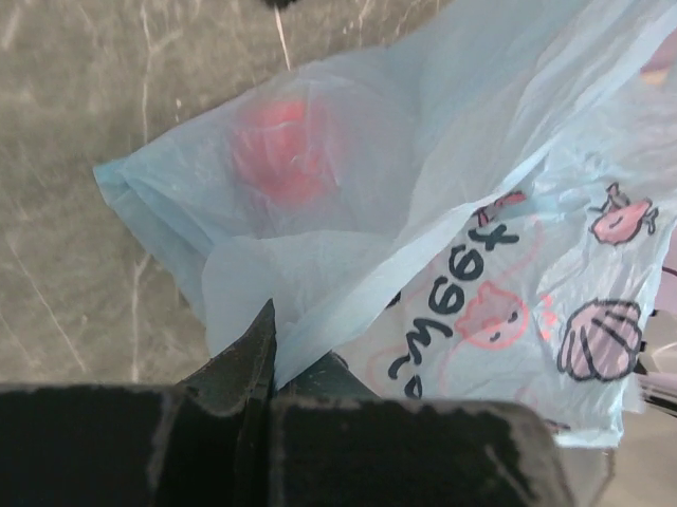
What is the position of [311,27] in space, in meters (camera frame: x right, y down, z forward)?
(-0.023, -0.187, 0.377)

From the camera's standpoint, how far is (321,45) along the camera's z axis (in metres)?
0.385

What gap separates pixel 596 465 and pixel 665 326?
1.849 ft

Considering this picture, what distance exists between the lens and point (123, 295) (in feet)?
0.966

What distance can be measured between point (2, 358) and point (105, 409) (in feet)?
0.942

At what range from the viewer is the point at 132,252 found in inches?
11.66

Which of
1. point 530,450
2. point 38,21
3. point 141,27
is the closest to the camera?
point 530,450

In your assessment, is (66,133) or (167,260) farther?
(167,260)

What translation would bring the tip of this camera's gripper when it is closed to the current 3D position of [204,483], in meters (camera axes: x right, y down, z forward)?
(0.003, 0.005, -0.104)

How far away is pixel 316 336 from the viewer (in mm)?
105

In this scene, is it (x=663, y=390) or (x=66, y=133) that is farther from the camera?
(x=663, y=390)

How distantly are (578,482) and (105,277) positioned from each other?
979mm

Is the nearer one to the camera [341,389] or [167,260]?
[341,389]

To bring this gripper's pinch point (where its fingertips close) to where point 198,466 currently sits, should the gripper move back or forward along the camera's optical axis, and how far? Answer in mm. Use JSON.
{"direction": "back", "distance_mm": 107}

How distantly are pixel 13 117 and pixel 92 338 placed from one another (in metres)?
0.140

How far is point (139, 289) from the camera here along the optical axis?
301 mm

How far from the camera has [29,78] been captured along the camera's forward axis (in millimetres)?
247

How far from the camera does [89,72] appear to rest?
267 millimetres

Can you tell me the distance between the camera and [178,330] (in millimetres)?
323

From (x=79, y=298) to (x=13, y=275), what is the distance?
40mm

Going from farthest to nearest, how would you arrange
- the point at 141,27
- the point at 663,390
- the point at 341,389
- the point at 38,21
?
the point at 663,390
the point at 141,27
the point at 38,21
the point at 341,389

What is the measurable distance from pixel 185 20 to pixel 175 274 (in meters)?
0.174

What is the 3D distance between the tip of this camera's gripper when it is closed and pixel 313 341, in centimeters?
4.7

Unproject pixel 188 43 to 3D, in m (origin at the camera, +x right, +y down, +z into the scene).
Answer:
(-0.103, -0.145, 0.308)

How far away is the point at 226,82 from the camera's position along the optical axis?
33.0cm

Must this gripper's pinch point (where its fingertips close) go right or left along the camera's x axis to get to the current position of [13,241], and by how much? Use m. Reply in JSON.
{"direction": "left", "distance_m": 0.171}

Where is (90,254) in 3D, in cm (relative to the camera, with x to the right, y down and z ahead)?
(-15.8, 0.0, 27.8)
